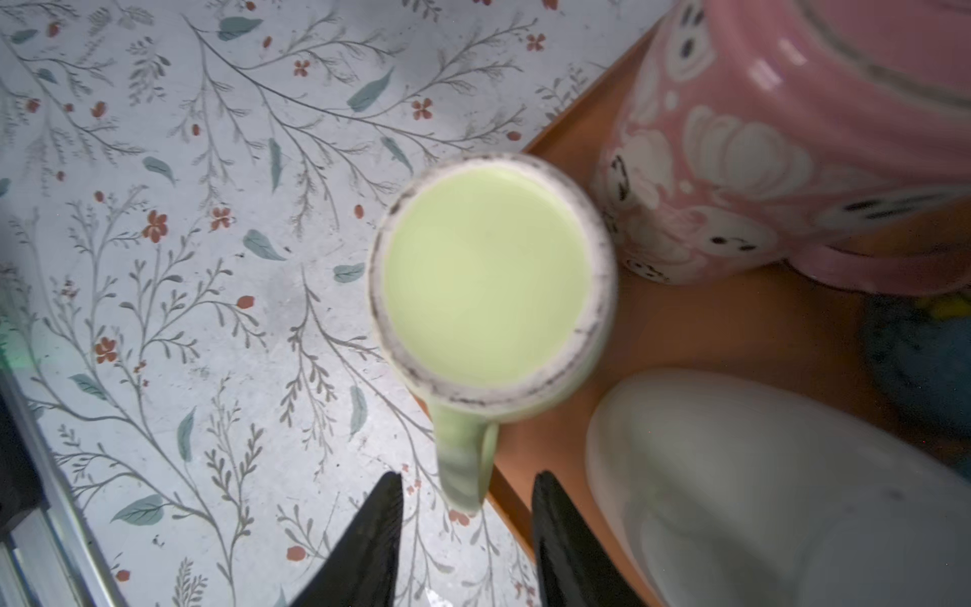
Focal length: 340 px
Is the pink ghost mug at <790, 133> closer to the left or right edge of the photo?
Right.

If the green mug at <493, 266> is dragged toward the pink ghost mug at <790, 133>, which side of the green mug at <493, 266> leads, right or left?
Right.

